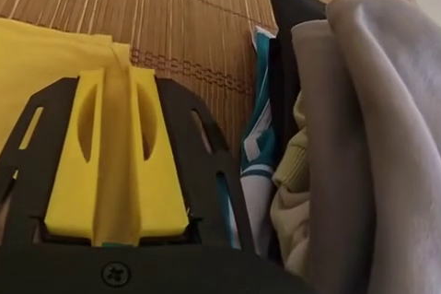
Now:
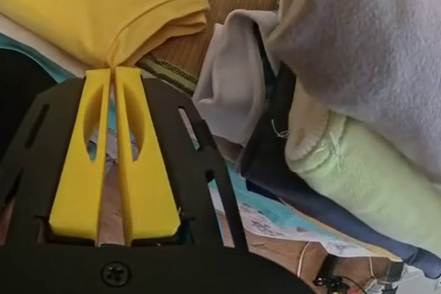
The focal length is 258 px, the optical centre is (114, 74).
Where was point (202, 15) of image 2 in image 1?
hidden
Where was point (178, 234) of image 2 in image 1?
on the gripper
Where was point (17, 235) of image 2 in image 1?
on the gripper
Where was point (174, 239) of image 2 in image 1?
on the gripper
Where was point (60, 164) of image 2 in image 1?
on the gripper
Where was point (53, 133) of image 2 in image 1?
on the gripper
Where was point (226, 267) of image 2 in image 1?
on the gripper
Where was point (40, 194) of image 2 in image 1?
on the gripper
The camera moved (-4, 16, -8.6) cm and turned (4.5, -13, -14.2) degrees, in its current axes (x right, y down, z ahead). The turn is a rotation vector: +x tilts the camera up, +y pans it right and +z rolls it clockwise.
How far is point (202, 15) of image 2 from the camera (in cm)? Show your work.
Match in image 1: hidden, so can't triangulate
Estimated depth ≈ 22.5 cm
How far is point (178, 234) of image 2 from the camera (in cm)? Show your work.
Match in image 1: it moves with the camera, so can't triangulate
Estimated depth ≈ 5.9 cm
